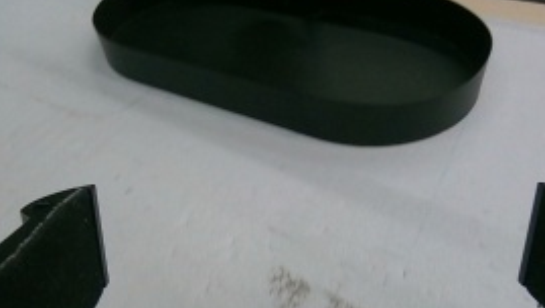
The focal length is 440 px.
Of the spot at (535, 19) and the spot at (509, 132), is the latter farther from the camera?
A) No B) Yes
A) No
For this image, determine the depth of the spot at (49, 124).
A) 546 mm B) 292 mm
B) 292 mm
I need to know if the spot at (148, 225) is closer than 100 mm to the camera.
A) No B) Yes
A) No
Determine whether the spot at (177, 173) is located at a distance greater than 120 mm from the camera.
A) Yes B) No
A) Yes
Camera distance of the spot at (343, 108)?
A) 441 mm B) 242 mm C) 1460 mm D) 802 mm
B) 242 mm
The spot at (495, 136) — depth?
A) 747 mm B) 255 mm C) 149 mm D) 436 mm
B) 255 mm
